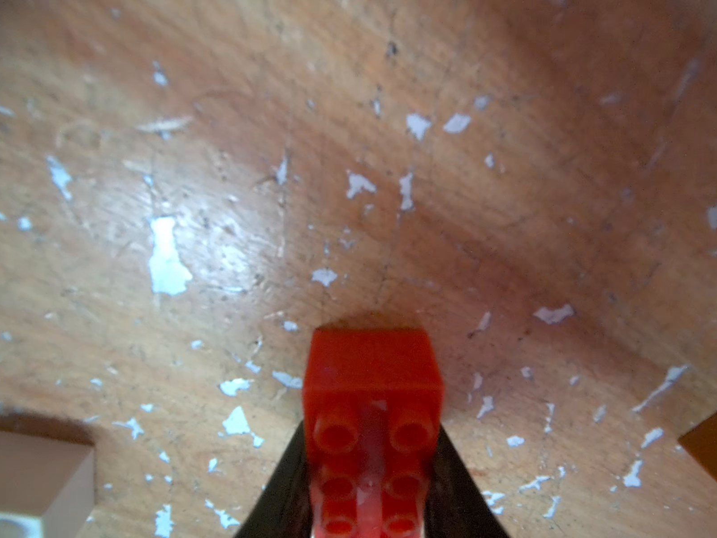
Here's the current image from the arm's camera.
As for pixel (305, 129) and pixel (37, 424), the farther away is pixel (37, 424).
The z-distance from the camera to pixel (77, 106) is two inches.
The camera's distance to pixel (431, 194) comes out to three inches.
Pixel (377, 437) has a depth from the camera of three inches.
Pixel (654, 249) has a depth from the camera of three inches.
